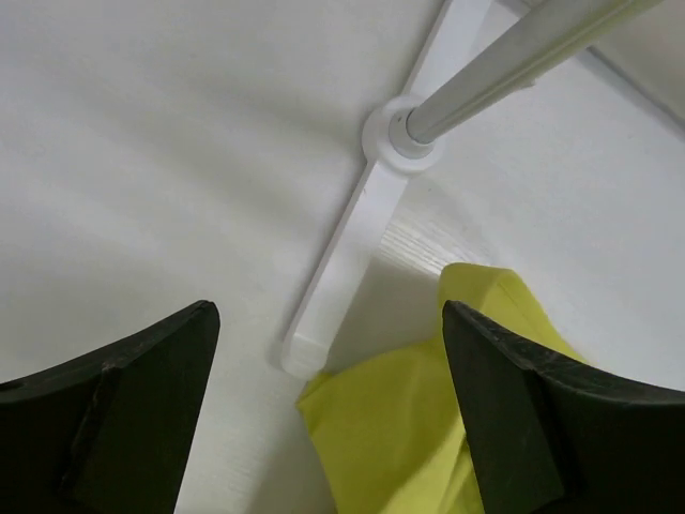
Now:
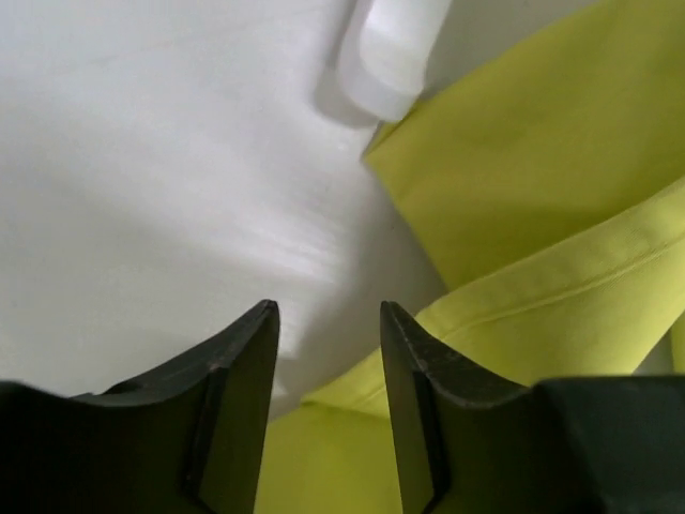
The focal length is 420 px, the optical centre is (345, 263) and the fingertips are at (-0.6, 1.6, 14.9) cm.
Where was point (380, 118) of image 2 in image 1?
[305, 379]
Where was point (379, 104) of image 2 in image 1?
[302, 373]
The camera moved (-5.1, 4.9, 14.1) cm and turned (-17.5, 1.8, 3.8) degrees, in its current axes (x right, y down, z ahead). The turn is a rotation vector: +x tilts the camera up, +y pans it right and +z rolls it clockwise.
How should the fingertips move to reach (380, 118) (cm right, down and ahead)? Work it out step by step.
Match in image 1: (305, 379)
Lens distortion: small
Corrected for the turn = (305, 379) rotated by (17.5, -1.8, -3.8) degrees = (297, 251)
Shift in y = 251 - 118 = 133 px
Pixels from centre = 251 - 263 = -12 px
Depth = (focal length × move down - pixels from centre × move ahead) / shift = (420 × 4.9 - (-12) × 14.1) / 133 = (2058 - (-169.2)) / 133 = 2227.2 / 133 = 16.7 cm
Right of the camera = (x - centre x) × depth / focal length = (380 - 345) × 16.7 / 420 = 1.4 cm
Down from the camera = (y - centre y) × depth / focal length = (118 - 263) × 16.7 / 420 = -5.8 cm
From the fingertips = (right, down, depth) - fingertips = (1.4, -5.8, 16.7) - (-0.6, 1.6, 14.9) = (2.0, -7.4, 1.8) cm
Between the fingers? no
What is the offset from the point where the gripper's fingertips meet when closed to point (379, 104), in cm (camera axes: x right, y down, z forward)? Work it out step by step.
Match in image 1: (302, 373)
Lens distortion: small
Corrected for the turn = (302, 373) rotated by (17.5, -1.8, -3.8) degrees = (293, 245)
Shift in y = 245 - 104 = 141 px
Pixels from centre = 245 - 263 = -18 px
Depth = (focal length × move down - pixels from centre × move ahead) / shift = (420 × 4.9 - (-18) × 14.1) / 141 = (2058 - (-253.8)) / 141 = 2311.8 / 141 = 16.4 cm
Right of the camera = (x - centre x) × depth / focal length = (379 - 345) × 16.4 / 420 = 1.3 cm
Down from the camera = (y - centre y) × depth / focal length = (104 - 263) × 16.4 / 420 = -6.2 cm
From the fingertips = (right, down, depth) - fingertips = (1.3, -6.2, 16.4) - (-0.6, 1.6, 14.9) = (1.9, -7.8, 1.5) cm
Between the fingers? no
